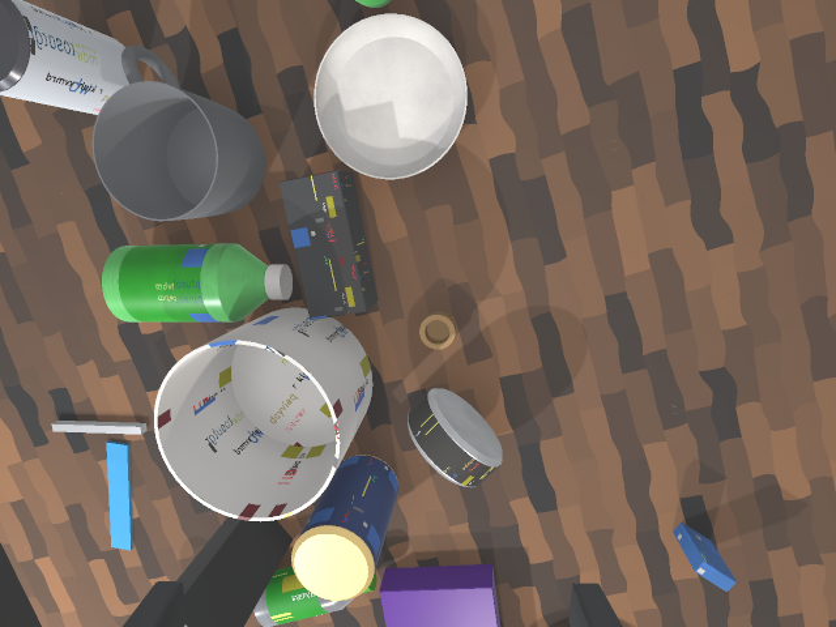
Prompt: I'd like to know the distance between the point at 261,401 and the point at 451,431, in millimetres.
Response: roughly 202 mm

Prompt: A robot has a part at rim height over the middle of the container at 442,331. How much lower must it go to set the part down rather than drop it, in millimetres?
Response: roughly 13 mm

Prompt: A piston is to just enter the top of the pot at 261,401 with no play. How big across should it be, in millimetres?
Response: roughly 138 mm

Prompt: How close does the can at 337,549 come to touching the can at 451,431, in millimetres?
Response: roughly 66 mm

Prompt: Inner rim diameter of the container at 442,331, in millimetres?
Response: roughly 22 mm

